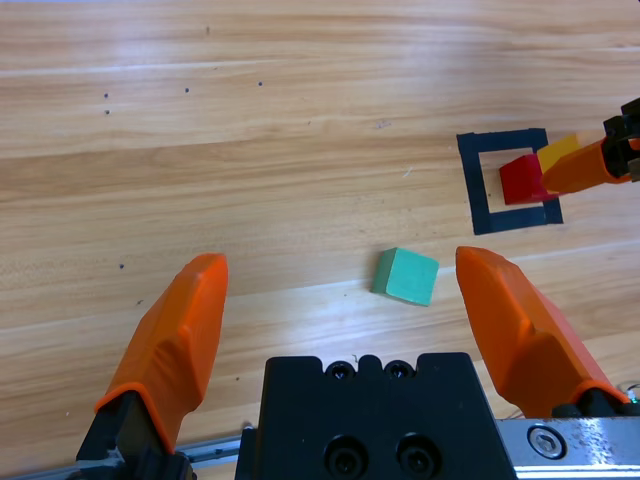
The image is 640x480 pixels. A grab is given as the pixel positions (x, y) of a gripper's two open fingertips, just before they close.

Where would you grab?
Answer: [[386, 317], [410, 239]]

